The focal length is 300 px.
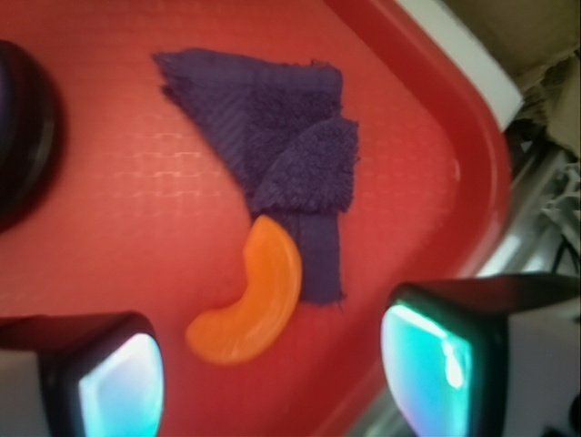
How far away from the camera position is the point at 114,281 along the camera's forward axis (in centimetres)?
12.2

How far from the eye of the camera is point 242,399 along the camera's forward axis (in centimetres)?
12.8

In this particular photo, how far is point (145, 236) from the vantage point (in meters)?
0.124

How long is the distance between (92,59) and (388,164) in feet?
0.465

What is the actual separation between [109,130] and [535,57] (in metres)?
0.232

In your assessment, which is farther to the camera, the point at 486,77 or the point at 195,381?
the point at 486,77

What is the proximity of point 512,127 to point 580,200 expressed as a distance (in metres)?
0.061

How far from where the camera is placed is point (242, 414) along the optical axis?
0.421 feet

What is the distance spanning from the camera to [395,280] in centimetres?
14.1

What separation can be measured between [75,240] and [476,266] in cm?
17.5

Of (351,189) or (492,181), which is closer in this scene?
(351,189)

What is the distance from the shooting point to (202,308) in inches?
4.99

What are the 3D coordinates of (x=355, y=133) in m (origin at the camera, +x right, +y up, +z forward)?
(0.033, 0.037, 0.123)

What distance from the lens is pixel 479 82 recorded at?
0.161m

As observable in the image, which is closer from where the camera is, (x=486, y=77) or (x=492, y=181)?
(x=492, y=181)

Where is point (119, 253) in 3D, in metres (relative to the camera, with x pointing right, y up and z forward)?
(-0.065, -0.013, 0.122)

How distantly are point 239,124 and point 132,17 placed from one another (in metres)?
0.073

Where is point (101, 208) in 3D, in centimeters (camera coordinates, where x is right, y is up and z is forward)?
(-7.3, 0.6, 12.2)

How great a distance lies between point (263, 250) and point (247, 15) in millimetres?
109

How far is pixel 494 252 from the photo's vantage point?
135 mm

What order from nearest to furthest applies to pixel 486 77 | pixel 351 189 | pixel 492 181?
pixel 351 189, pixel 492 181, pixel 486 77

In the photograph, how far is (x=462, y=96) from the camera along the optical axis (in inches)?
5.33

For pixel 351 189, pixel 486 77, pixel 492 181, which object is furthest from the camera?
pixel 486 77
